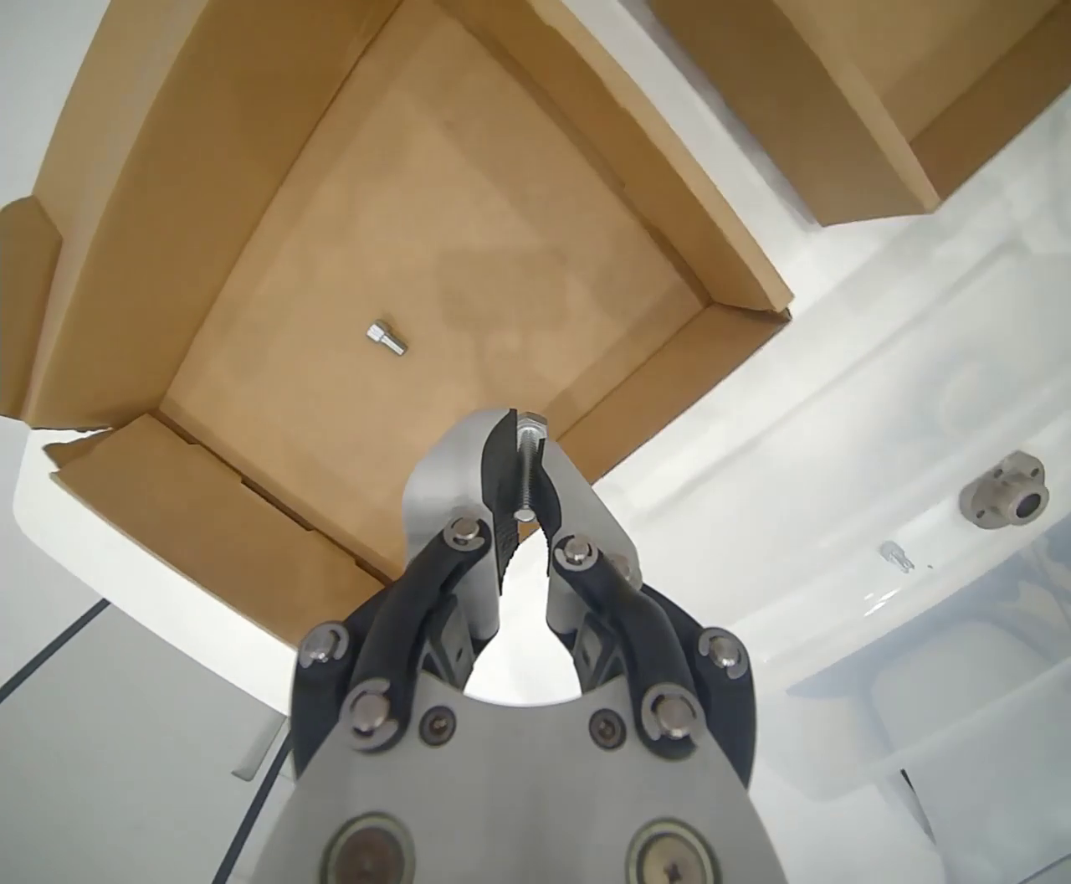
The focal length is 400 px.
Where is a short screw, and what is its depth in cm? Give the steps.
Position in the image: (386, 336)
Opposite edges: (370, 326), (406, 347)
Size in pixels = √((406 - 370)² + (347 - 326)²) = 42 px
True size ≈ 2.2 cm
Distance from the camera = focal length × true size / size in pixels = 400 × 2.2 / 42 = 21.0 cm
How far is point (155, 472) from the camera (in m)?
0.237
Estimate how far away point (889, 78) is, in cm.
16.0
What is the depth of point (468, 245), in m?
0.206
